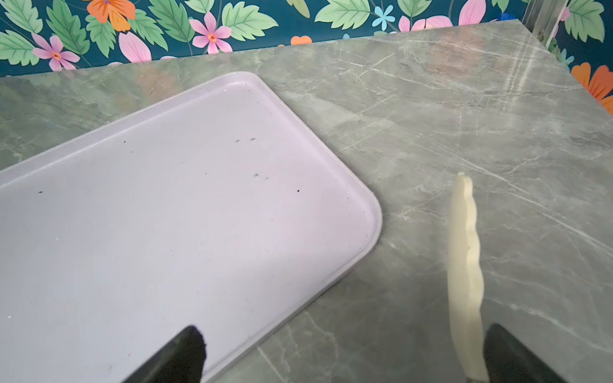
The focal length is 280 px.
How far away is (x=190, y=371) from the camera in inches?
3.54

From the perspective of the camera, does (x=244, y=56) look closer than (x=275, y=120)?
No

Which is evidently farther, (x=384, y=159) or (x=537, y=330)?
(x=384, y=159)

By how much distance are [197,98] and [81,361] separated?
0.804ft

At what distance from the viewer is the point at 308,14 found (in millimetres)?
390

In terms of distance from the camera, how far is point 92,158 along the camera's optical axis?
0.30 m

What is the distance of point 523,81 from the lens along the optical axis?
0.26m

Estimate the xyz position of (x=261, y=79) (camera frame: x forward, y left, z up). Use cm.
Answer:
(34.7, 5.2, 12.9)

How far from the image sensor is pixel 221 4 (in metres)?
0.39

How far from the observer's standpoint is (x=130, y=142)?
309 mm

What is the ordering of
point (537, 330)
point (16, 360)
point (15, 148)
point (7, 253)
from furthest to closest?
point (15, 148) → point (7, 253) → point (16, 360) → point (537, 330)

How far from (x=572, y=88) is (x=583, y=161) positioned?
0.316 ft

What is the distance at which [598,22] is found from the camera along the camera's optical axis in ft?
0.91

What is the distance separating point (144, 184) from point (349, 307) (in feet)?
0.67

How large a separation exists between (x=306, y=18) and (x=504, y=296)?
1.286 feet

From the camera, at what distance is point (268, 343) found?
6.74 inches

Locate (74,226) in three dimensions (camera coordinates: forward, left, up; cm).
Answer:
(25.0, 18.1, -2.5)
